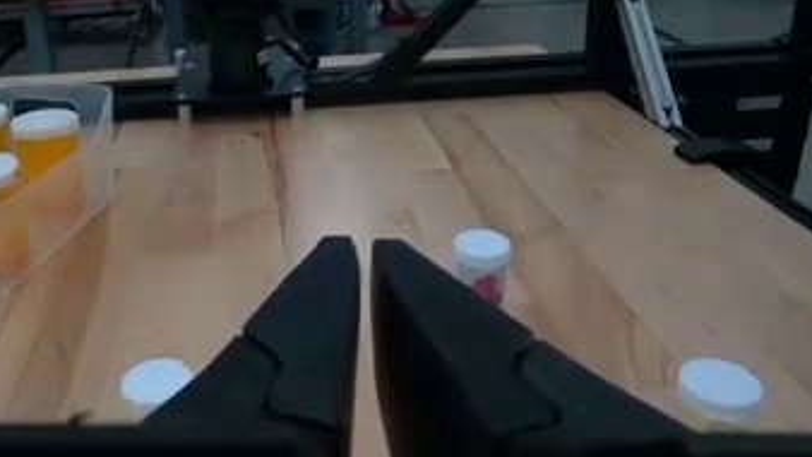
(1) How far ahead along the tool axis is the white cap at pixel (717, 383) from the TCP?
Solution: Approx. 133 millimetres.
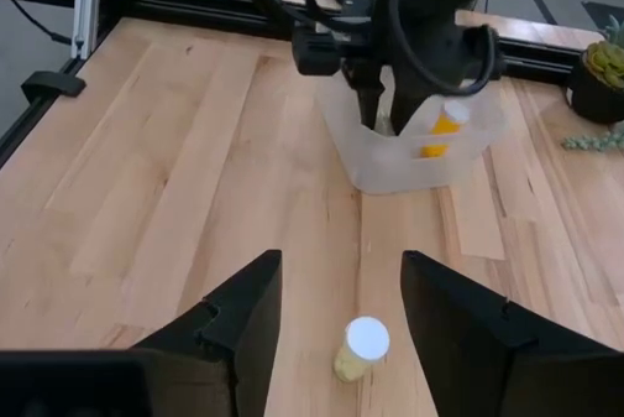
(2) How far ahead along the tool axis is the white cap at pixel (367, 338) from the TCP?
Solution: Approx. 100 millimetres.
